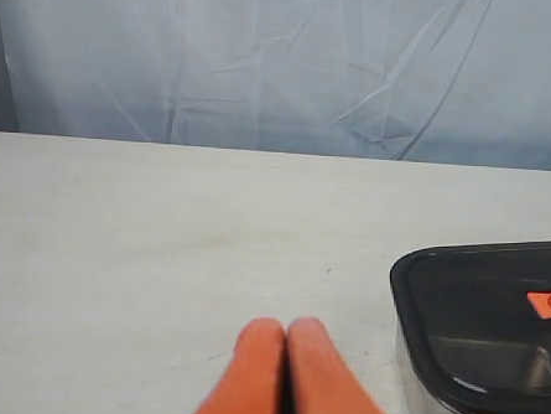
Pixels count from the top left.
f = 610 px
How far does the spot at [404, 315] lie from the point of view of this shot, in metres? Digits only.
0.330
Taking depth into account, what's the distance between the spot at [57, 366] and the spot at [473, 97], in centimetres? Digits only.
53.3
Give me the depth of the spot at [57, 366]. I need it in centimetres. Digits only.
37.9
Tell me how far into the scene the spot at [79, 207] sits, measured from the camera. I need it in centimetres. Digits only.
55.1
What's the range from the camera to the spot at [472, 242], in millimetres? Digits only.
545
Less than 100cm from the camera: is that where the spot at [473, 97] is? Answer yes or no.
yes
